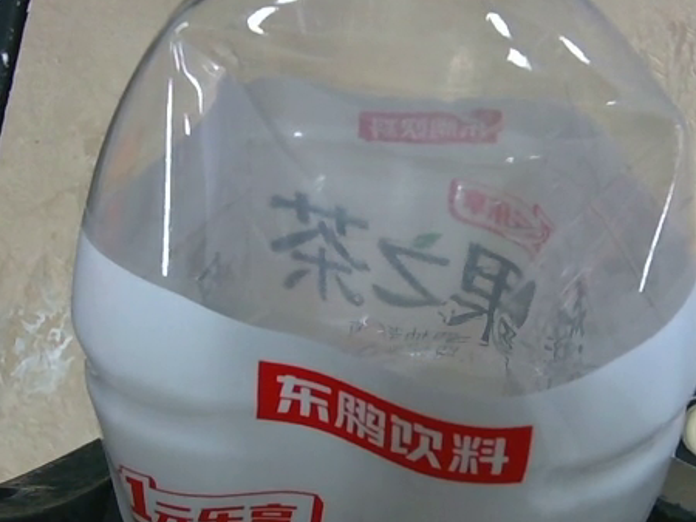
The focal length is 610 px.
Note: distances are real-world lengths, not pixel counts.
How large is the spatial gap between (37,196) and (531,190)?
0.23 metres

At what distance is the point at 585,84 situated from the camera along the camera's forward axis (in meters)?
0.30

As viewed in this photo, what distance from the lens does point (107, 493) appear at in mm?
80

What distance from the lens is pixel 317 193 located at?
285 mm

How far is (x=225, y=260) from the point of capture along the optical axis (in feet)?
0.88

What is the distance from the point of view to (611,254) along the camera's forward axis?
0.975 feet

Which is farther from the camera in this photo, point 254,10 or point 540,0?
point 540,0

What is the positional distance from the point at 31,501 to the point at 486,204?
257 millimetres

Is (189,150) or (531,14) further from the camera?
(531,14)

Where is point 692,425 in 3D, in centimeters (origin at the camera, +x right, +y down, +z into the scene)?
(14.8, 7.1, 24.9)

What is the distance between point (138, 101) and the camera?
282mm

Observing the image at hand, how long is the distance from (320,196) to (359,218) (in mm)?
20

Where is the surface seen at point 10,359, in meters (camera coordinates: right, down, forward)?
(-0.149, 0.044, 0.271)

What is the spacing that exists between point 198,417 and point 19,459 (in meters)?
0.25

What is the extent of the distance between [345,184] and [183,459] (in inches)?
9.23

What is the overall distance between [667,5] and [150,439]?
342 mm

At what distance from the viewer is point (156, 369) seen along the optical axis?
0.198 feet

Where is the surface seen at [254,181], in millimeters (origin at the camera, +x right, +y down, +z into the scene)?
(-41, -35, 278)

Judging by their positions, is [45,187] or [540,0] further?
[540,0]

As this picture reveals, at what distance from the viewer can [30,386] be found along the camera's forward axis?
0.885 ft

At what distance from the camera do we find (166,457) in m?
0.06
